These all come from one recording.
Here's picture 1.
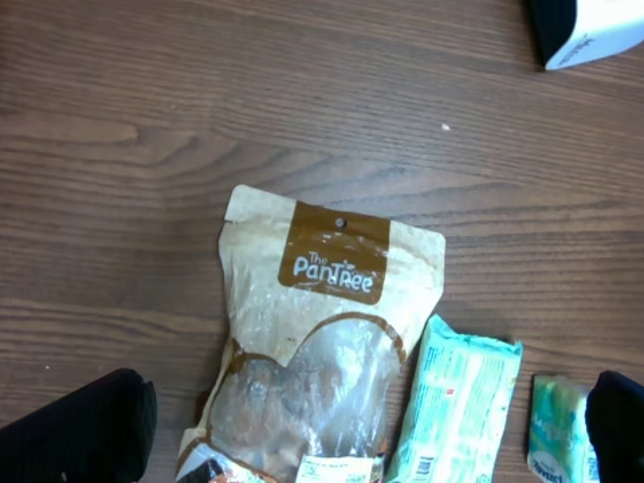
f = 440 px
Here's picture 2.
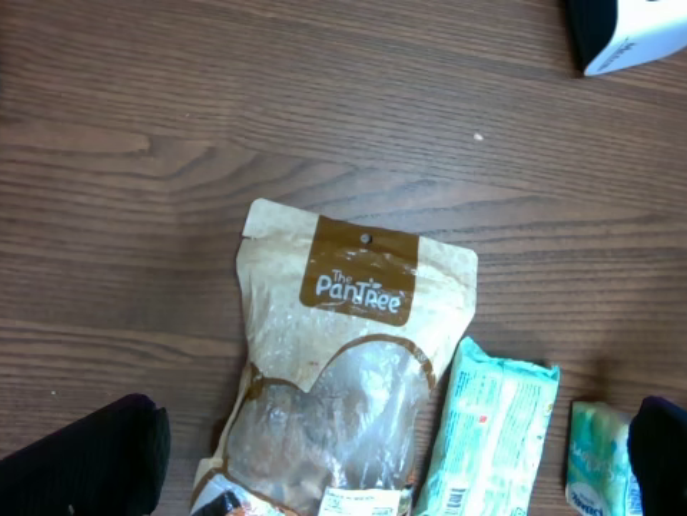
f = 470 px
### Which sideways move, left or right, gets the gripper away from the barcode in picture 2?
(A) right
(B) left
B

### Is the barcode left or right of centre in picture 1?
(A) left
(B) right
B

